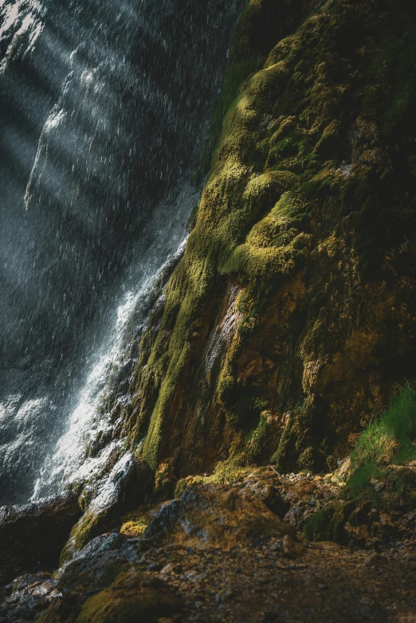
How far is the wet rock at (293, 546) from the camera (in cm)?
291.2
